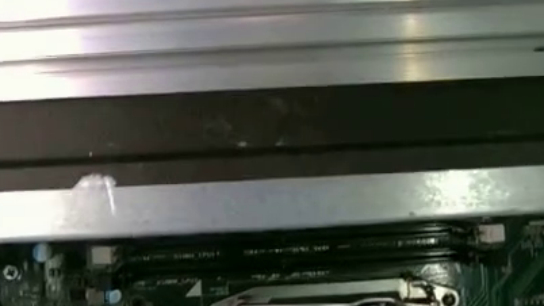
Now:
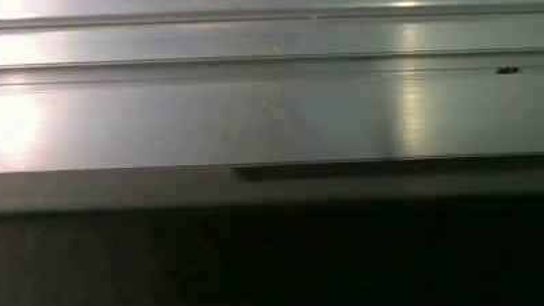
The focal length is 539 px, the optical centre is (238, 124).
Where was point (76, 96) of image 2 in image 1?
[186, 77]
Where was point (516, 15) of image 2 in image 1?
out of view
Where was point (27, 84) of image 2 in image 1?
[146, 67]
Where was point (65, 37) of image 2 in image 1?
[177, 28]
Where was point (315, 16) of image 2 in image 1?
[383, 8]
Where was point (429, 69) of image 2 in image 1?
[476, 50]
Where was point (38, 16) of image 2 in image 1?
[155, 11]
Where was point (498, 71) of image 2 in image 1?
[533, 51]
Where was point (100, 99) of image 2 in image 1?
[207, 79]
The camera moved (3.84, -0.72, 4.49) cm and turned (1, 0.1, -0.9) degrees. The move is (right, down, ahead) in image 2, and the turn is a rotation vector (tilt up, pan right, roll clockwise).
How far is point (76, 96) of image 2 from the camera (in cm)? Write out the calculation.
Match in image 1: (186, 77)
Lens distortion: small
Without the rotation = (186, 77) rotated by (-1, -0.1, 0.9) degrees = (186, 86)
Parallax in x = 186 - 76 = 110 px
Pixels from centre = 186 - 238 = -52 px
Depth = (focal length · move right - pixels from centre · move ahead) / parallax = (539 · 3.84 - (-52) · 4.49) / 110 = (2069.76 - (-233.48)) / 110 = 2303.24 / 110 = 20.9 cm
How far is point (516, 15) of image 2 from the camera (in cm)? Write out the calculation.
Match in image 1: out of view, so can't triangulate
Depth ≈ 21.3 cm
